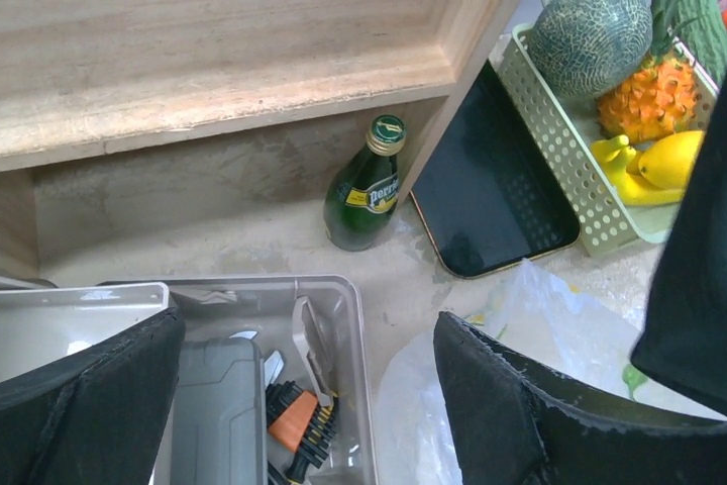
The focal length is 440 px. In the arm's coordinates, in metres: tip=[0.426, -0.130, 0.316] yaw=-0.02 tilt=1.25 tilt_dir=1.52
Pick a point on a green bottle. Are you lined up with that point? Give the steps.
Green bottle: at (362, 187)
Where the gripper would land if lowered vertically: (293, 389)
Gap right in the picture ≈ 0.050 m
Gap up in the picture ≈ 0.153 m
Picture right, in the arm's axes = (cos(yaw), sin(yaw)) = (cos(-0.02), sin(-0.02)) = (1.000, -0.020)
Picture up, in the arm's axes = (-sin(yaw), cos(yaw)) = (0.020, 1.000)
Move = gap right × picture right + gap up × picture up = 0.050 × (1.000, -0.020) + 0.153 × (0.020, 1.000) = (0.053, 0.152) m
Target = tip + move = (0.426, -0.130) + (0.053, 0.152) = (0.479, 0.022) m
Length of the move = √(0.053² + 0.152²) = 0.161 m
Lined up (within 0.02 m)? 0.161 ≥ 0.02, so no
